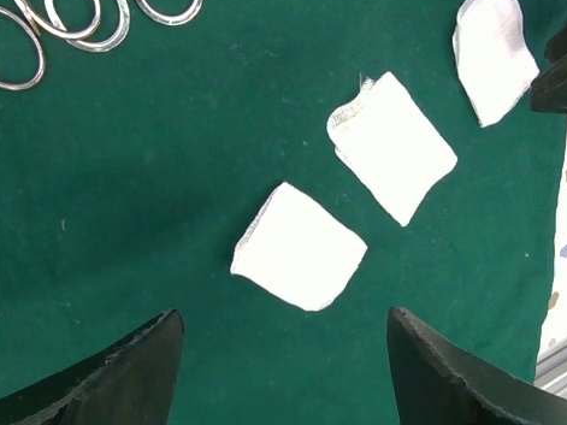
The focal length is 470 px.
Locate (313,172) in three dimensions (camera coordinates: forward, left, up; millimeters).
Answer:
(224, -15, 19)

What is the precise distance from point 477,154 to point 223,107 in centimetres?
15.1

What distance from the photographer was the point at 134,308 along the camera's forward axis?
0.680ft

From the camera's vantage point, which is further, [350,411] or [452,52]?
[350,411]

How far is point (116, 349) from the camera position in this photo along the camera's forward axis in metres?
0.106

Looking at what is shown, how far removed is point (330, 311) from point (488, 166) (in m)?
0.126

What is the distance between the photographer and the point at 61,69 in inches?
6.81

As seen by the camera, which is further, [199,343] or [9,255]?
[199,343]

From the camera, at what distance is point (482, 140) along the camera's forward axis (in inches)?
10.34

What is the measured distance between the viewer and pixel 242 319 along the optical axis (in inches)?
9.09

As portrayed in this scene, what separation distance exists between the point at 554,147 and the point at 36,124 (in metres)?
0.285

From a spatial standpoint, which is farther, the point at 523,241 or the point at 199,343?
the point at 523,241

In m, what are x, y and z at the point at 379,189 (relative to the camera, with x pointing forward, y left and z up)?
(0.242, -0.050, 0.012)

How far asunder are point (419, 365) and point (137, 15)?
155mm

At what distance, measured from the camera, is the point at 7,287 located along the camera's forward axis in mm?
185

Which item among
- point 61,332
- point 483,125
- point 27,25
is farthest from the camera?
point 483,125

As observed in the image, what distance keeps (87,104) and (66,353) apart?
0.104 m

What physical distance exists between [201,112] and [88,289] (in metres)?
0.087

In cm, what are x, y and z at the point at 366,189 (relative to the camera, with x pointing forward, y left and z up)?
(23.9, -4.3, 1.2)

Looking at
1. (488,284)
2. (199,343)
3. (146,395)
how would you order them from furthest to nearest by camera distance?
(488,284), (199,343), (146,395)

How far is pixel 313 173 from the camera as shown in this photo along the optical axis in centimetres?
22.5

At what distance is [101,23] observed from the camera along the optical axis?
0.174 m

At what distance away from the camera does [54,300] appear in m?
0.193
